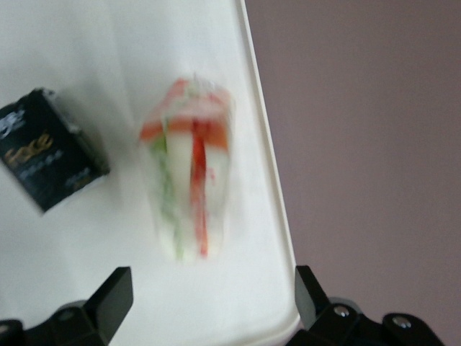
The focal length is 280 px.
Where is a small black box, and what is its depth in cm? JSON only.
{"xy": [50, 148], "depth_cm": 19.4}
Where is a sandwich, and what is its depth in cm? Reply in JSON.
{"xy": [189, 174], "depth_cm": 20.4}
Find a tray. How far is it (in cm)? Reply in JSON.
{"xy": [109, 65], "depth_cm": 22.2}
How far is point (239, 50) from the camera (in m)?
0.24
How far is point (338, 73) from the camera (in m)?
0.26
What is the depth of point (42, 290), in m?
0.23
